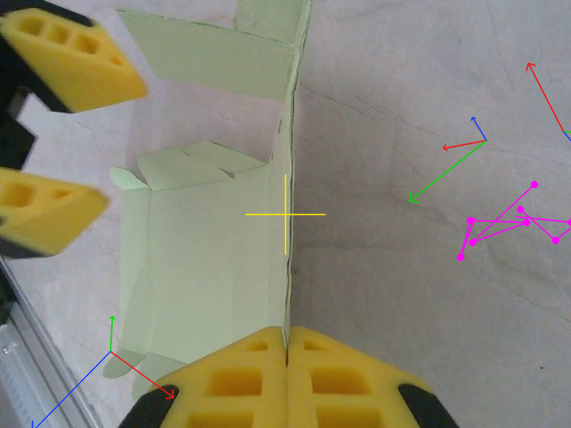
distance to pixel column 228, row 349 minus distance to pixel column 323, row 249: -15.0 centimetres.
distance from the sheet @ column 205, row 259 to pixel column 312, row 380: 21.0 centimetres.
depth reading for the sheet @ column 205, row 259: 27.0 centimetres.
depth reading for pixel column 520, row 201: 17.4 centimetres.
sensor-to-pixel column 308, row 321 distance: 23.5 centimetres.
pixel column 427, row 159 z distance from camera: 19.5 centimetres.
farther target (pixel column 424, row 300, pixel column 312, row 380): Pixel column 424, row 300.
